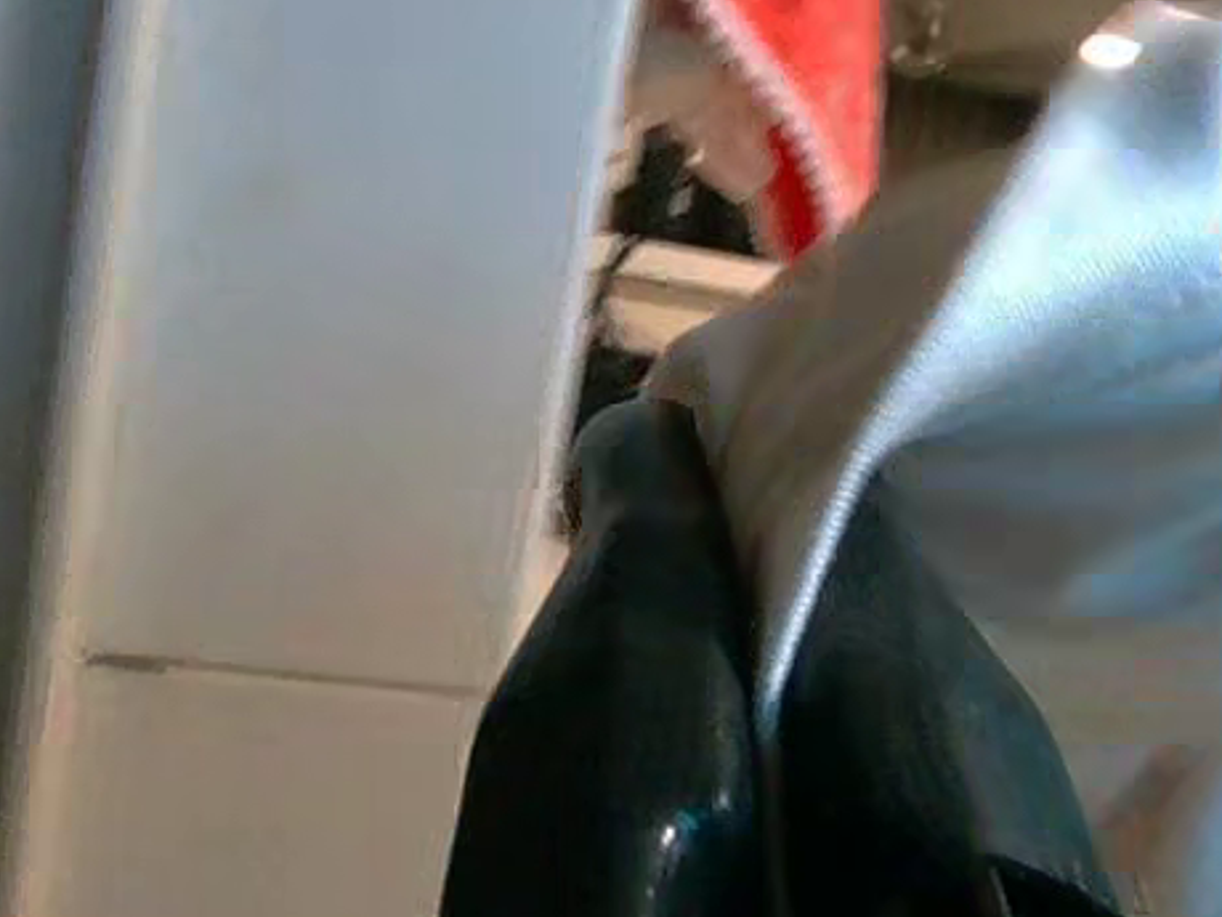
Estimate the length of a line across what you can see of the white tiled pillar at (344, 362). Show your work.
Physical span ~ 14.0 cm
Endpoints: (76, 325), (560, 392)
Span in pixels = sqrt((560 - 76)**2 + (392 - 325)**2) = 489 px
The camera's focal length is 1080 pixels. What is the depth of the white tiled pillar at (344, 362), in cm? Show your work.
Depth = focal length * physical span / span in pixels = 1080 * 14.0 / 489 = 30.9 cm
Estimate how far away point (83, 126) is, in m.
0.299
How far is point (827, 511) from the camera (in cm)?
6.8
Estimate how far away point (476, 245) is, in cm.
32.9
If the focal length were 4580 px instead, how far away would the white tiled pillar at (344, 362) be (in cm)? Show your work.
Depth = focal length * physical span / span in pixels = 4580 * 14.0 / 489 = 131.1 cm
